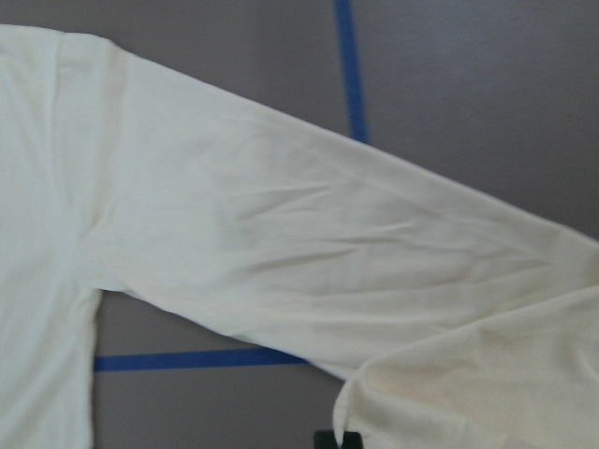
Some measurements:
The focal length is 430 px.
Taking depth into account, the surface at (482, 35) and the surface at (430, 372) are 18.3 centimetres apart.
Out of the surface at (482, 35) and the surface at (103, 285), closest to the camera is the surface at (482, 35).
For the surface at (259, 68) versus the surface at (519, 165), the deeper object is the surface at (259, 68).
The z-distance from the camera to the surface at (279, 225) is 26.0 centimetres.
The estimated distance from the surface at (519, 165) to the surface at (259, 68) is 16.2 centimetres.
